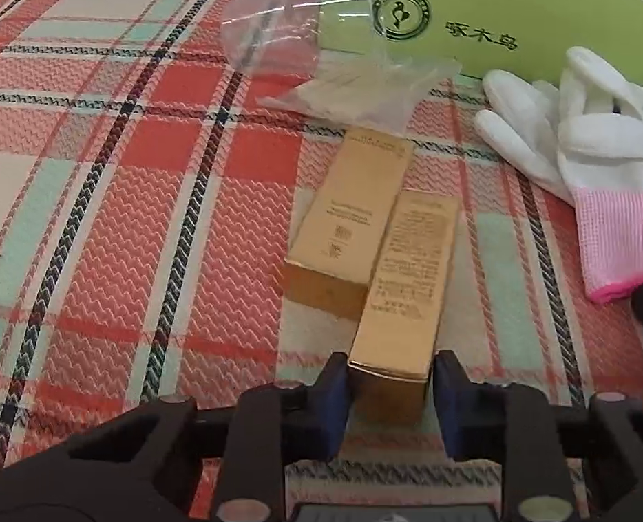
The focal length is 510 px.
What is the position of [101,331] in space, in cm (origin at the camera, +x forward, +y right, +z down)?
(17.2, -8.0, 2.6)

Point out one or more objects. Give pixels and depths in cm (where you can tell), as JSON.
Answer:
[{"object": "green box", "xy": [524, 7], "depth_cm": 25.0}, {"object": "clear plastic bag", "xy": [331, 48]}, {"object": "plaid tablecloth", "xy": [56, 186], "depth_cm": 20.7}]

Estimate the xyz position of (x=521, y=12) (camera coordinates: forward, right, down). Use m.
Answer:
(0.253, 0.112, -0.144)

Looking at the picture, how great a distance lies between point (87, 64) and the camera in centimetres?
26.2

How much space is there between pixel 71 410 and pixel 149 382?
30 millimetres

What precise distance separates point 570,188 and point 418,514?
20.8cm

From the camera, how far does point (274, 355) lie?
0.576 ft

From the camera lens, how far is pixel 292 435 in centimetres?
10.0

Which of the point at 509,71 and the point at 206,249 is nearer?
the point at 206,249

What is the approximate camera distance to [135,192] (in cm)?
21.1

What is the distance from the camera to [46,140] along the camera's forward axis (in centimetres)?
22.2

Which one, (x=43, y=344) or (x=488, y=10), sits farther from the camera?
(x=488, y=10)

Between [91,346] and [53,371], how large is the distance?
0.057 ft

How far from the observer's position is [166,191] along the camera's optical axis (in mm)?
214

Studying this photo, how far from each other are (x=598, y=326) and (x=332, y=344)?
0.115 metres

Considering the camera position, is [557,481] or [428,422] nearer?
[557,481]

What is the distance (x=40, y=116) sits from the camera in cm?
23.2

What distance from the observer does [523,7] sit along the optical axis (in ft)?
0.820
